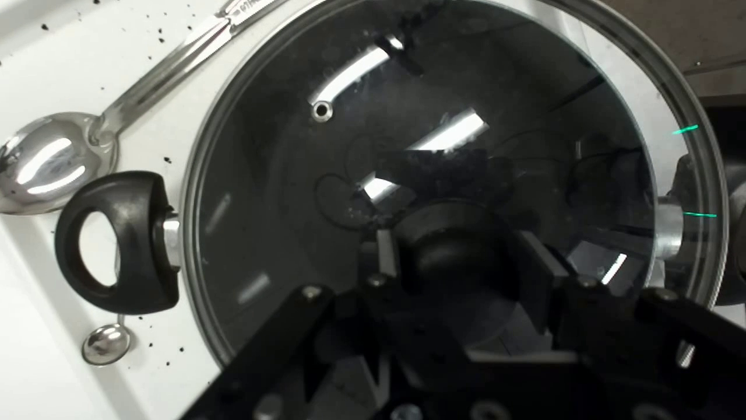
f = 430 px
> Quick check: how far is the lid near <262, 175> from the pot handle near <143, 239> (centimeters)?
7.6
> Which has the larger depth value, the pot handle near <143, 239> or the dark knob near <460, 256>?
pot handle
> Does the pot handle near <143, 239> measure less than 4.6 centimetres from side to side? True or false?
False
